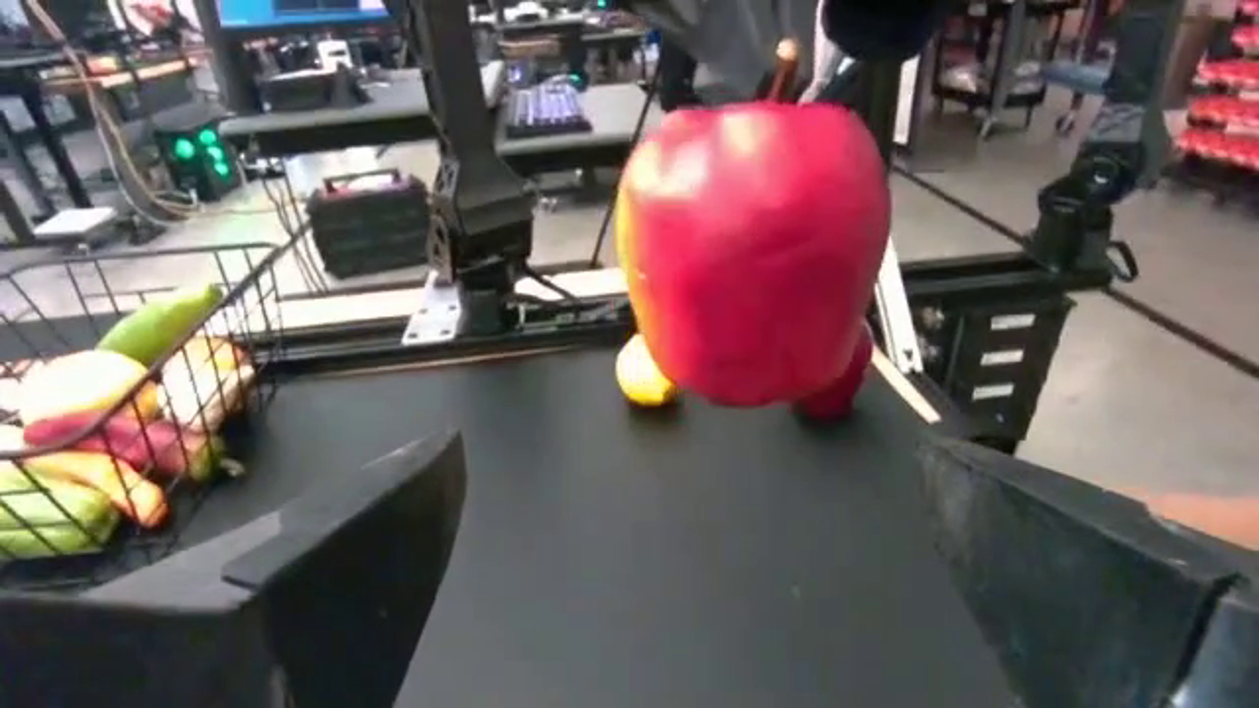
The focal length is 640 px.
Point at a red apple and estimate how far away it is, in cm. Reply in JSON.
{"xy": [754, 203], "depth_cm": 15.0}
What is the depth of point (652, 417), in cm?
51.1
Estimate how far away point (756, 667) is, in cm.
32.3
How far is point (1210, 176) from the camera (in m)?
3.121
